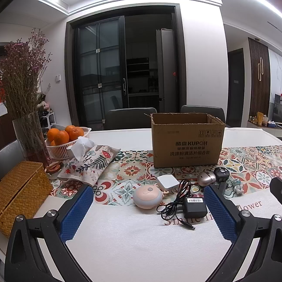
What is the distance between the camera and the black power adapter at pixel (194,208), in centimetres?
Close to 23.5 centimetres.
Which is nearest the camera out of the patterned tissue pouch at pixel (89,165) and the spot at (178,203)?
That would be the spot at (178,203).
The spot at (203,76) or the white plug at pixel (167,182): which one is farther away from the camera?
That's the spot at (203,76).
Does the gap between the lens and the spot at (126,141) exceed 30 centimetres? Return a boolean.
True
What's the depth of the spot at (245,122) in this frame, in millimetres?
I'd say 2281 millimetres.
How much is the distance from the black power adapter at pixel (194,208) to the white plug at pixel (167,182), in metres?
Looks like 0.109 metres.
